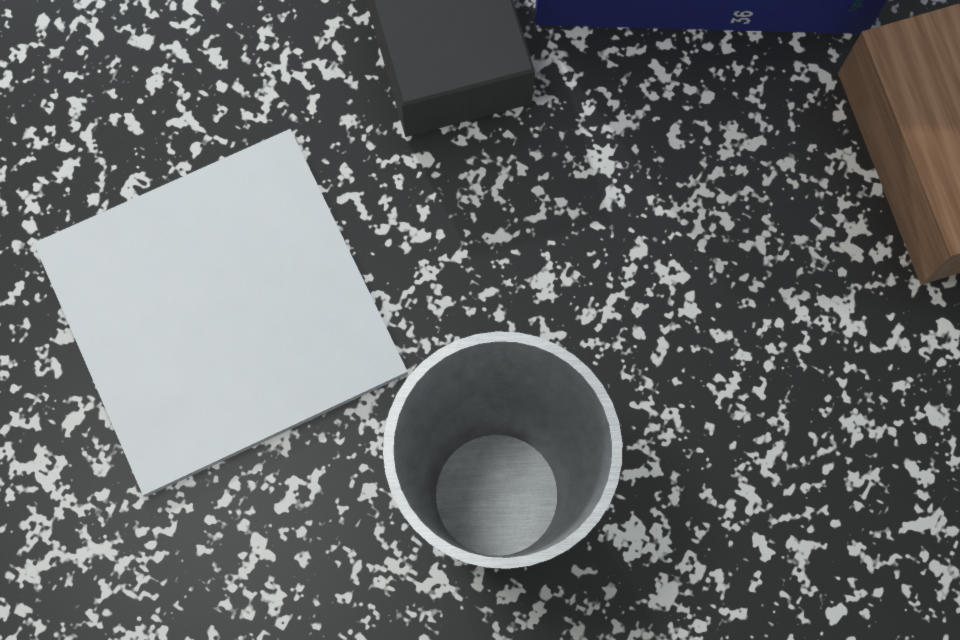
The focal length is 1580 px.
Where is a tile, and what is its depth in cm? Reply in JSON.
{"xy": [219, 311], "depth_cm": 57.3}
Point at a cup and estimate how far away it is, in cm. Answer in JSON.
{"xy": [502, 450], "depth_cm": 56.2}
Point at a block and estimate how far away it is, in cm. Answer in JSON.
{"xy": [914, 129], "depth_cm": 55.7}
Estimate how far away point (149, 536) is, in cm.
55.8
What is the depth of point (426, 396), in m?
0.48
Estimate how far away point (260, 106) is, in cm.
59.7
